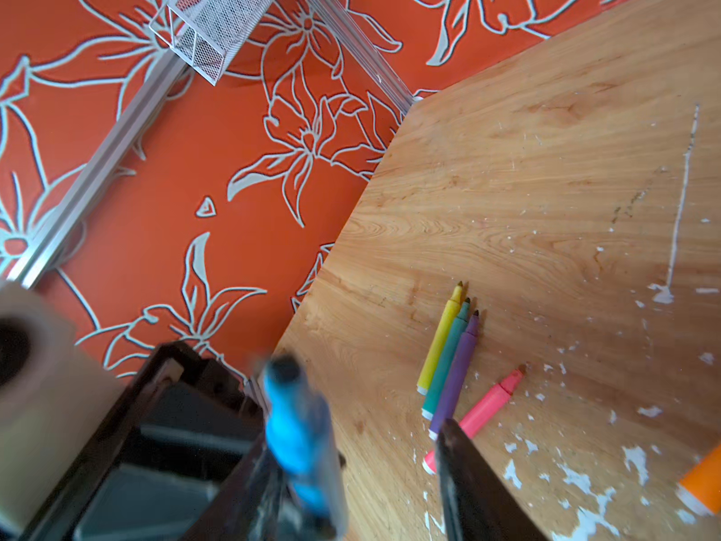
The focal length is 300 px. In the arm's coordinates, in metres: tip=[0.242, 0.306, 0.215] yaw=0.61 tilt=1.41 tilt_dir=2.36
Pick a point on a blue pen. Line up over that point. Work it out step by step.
Blue pen: at (295, 431)
Spot straight below the gripper: (598, 532)
Gap right in the picture: about 0.019 m (measured in the arm's xy plane; from this camera angle, the point appears left of the landing spot)
Gap up in the picture: about -0.013 m (measured in the arm's xy plane; from this camera angle, the point appears above the landing spot)
Picture right, in the arm's axes = (cos(yaw), sin(yaw)) = (cos(0.61), sin(0.61)) = (0.820, 0.573)
Picture up, in the arm's axes = (-sin(yaw), cos(yaw)) = (-0.573, 0.820)
Move = gap right * picture right + gap up * picture up = 0.019 * (0.820, 0.573) + (-0.013) * (-0.573, 0.820) = (0.023, 0.000) m
Target = tip + move = (0.242, 0.306) + (0.023, 0.000) = (0.265, 0.306) m
Distance to move = sqrt(0.023^2 + 0.000^2) = 0.023 m
Lined up before the move (within 0.02 m)? 0.023 >= 0.02, so no
